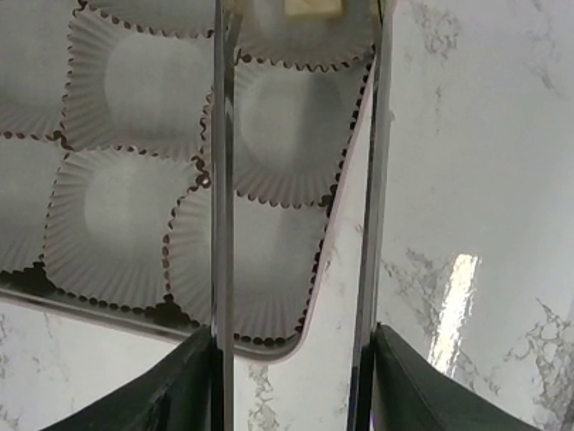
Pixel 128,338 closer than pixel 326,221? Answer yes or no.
No
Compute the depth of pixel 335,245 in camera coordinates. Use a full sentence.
The scene depth at pixel 335,245 is 278 mm.
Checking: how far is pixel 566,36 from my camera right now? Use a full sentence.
Pixel 566,36 lies at roughly 255 mm from the camera.
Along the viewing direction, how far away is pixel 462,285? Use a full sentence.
Seen from the camera, pixel 462,285 lies at a depth of 277 mm.
